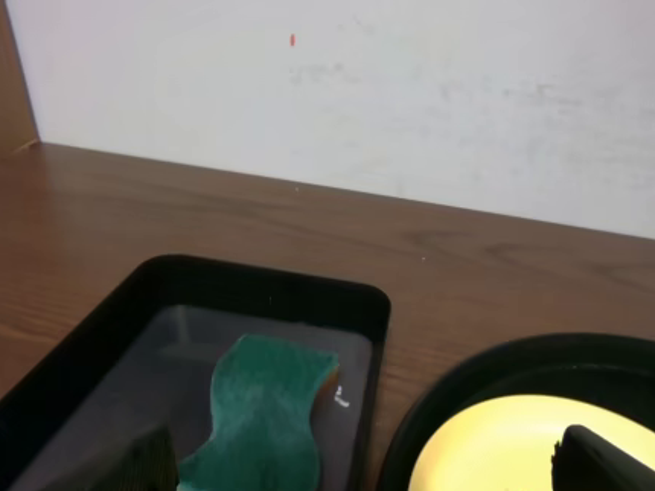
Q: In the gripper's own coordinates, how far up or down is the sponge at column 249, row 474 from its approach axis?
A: down by 120 mm
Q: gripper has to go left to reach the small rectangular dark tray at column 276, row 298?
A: yes
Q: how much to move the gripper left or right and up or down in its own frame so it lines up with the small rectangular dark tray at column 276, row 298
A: left by 69 mm / down by 112 mm
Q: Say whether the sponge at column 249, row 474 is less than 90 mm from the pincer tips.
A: no
